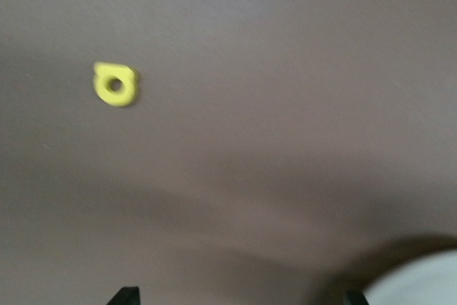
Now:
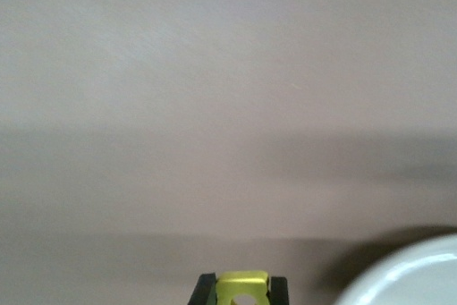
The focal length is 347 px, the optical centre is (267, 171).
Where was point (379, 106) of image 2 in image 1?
[451, 116]
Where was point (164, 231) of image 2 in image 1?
[221, 174]
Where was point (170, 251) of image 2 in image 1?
[220, 195]
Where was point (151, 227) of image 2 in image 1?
[210, 167]
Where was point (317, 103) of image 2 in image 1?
[401, 97]
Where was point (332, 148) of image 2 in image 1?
[400, 140]
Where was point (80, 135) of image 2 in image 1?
[170, 58]
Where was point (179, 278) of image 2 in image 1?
[220, 223]
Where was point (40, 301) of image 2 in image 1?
[69, 212]
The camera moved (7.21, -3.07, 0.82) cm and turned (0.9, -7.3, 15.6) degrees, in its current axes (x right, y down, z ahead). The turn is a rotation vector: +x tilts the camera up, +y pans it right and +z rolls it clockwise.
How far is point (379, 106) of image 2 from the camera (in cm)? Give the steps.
In image 1: (451, 116)
Lens distortion: small
With the camera's turn undone = (451, 116) rotated by (-0.9, 7.3, -15.6) degrees = (487, 60)
Parallax in x = 487 - 379 = 108 px
Pixels from centre = 487 - 267 = 220 px
Depth = (focal length * move right - pixels from centre * move ahead) / parallax = (347 * 7.21 - 220 * 0.82) / 108 = (2501.87 - 180.4) / 108 = 2321.47 / 108 = 21.5 cm
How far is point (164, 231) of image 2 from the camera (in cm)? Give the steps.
In image 1: (221, 174)
Lens distortion: small
With the camera's turn undone = (221, 174) rotated by (-0.9, 7.3, -15.6) degrees = (268, 186)
Parallax in x = 268 - 164 = 104 px
Pixels from centre = 268 - 267 = 1 px
Depth = (focal length * move right - pixels from centre * move ahead) / parallax = (347 * 7.21 - 1 * 0.82) / 104 = (2501.87 - 0.82) / 104 = 2501.05 / 104 = 24.0 cm
